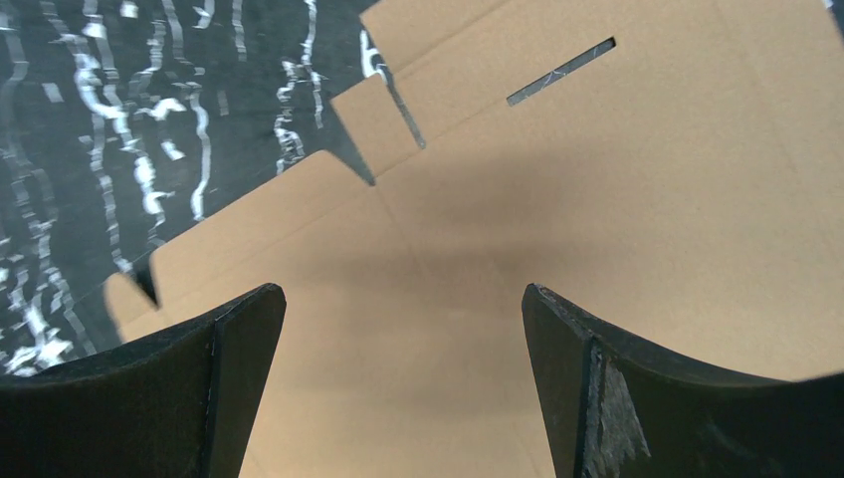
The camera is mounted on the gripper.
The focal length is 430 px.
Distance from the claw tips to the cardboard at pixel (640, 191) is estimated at 11.9 centimetres.
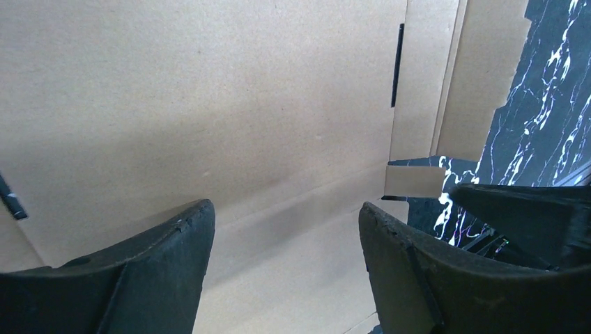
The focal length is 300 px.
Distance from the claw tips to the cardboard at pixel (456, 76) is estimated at 13.5 centimetres.
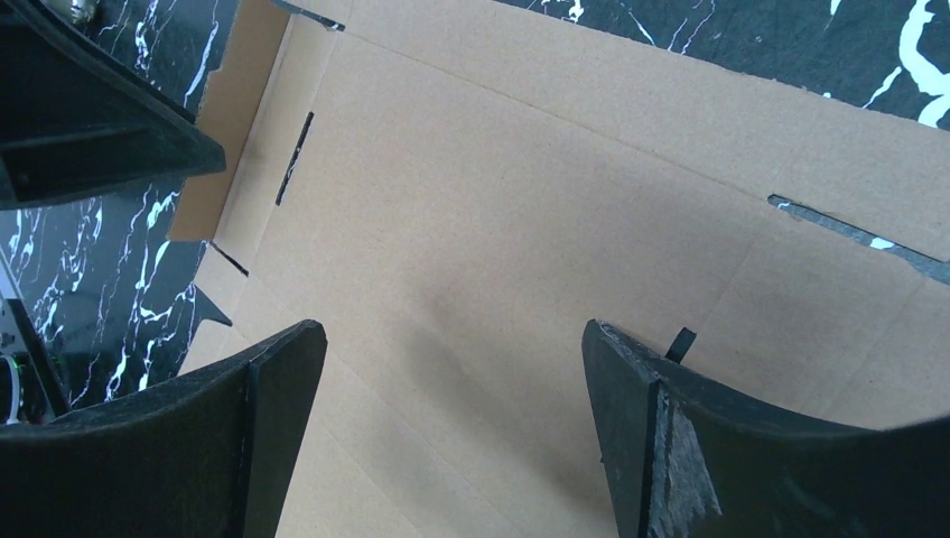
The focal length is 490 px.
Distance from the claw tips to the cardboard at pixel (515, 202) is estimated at 5.4 centimetres.
